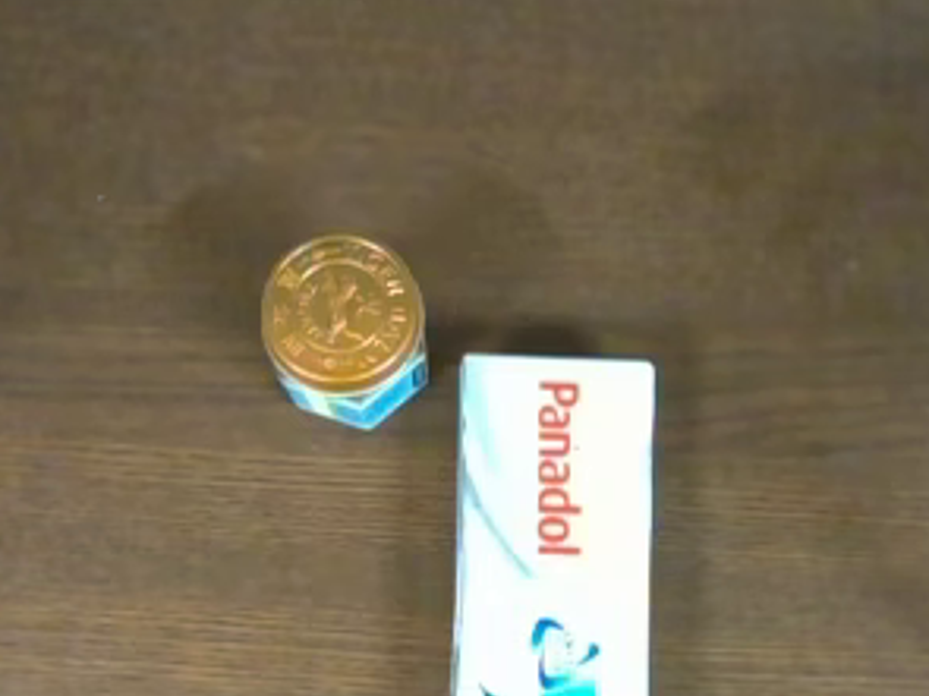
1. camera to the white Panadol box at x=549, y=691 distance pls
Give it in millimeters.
About 254 millimeters.
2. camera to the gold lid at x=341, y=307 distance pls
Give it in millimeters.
About 249 millimeters.
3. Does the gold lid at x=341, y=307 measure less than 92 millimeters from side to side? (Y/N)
Y.
